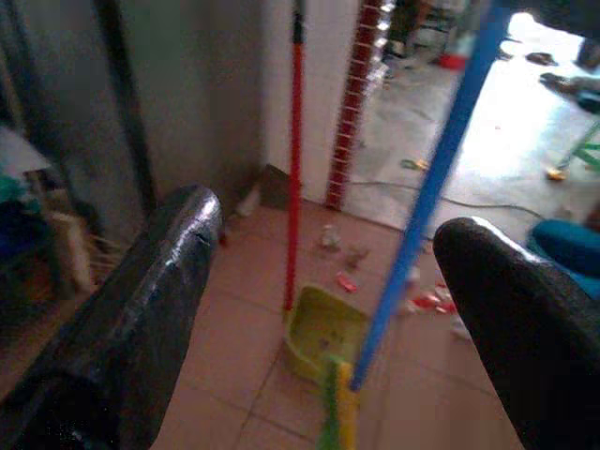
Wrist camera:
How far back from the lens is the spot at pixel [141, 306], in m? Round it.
0.06 meters

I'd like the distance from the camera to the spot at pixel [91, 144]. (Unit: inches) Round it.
33 inches

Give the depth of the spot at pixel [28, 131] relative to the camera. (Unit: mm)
822 millimeters

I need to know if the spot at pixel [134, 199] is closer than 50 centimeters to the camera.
no

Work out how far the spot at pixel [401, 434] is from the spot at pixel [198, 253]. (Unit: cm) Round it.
95 centimeters

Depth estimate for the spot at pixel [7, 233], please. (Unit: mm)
826 millimeters

